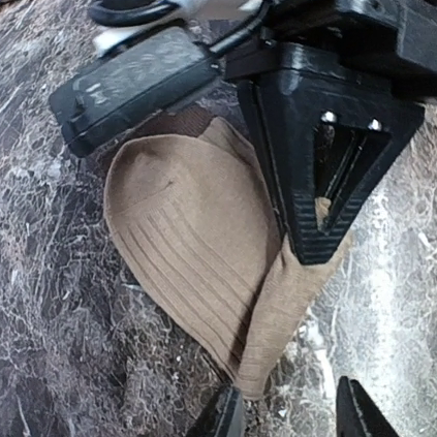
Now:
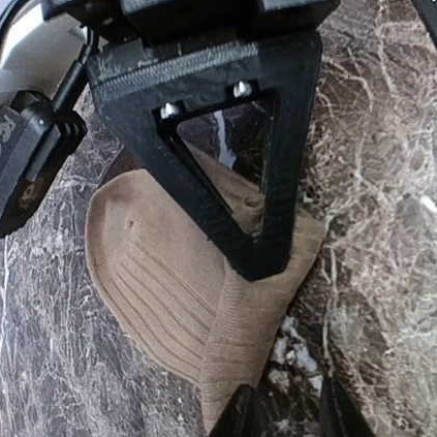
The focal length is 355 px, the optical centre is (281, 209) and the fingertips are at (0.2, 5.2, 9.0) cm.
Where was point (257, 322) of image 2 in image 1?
[303, 299]
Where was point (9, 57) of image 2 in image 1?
out of view
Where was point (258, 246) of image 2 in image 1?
[323, 238]
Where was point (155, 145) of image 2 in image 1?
[306, 136]
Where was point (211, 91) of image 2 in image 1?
[359, 117]
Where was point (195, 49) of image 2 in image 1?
[368, 85]
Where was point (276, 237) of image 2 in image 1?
[336, 235]
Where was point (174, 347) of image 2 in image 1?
[199, 308]
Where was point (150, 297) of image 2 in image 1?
[173, 256]
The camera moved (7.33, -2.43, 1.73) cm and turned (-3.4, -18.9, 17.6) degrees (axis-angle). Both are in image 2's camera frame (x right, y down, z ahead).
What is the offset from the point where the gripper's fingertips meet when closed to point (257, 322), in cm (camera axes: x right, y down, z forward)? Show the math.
In image 1: (303, 299)
Lens distortion: small
Corrected for the turn = (303, 299) rotated by (3.4, 18.9, -17.6) degrees = (451, 254)
Disparity in x = 451 - 257 = 194 px
Pixels from centre = 451 - 281 = 170 px
Depth = (focal length × move right - pixels from centre × move ahead) / disparity = (355 × 7.33 - 170 × 1.73) / 194 = (2602.15 - 294.1) / 194 = 2308.05 / 194 = 11.9 cm
Right of the camera = (x - centre x) × depth / focal length = (257 - 281) × 11.9 / 355 = -0.8 cm
Down from the camera = (y - centre y) × depth / focal length = (322 - 209) × 11.9 / 355 = 3.8 cm
From the fingertips = (right, down, depth) - fingertips = (-0.8, 3.8, 11.9) - (0.2, 5.2, 9.0) = (-1.0, -1.4, 2.9) cm
Between the fingers? no
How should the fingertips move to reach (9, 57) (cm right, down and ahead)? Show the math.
In image 1: out of view, so can't triangulate
Estimated depth ≈ 7.7 cm
Right of the camera ≈ -8.1 cm
Down from the camera ≈ -4.5 cm
From the fingertips = (right, down, depth) - fingertips = (-8.1, -4.5, 7.7) - (0.2, 5.2, 9.0) = (-8.3, -9.7, -1.3) cm
Between the fingers? no
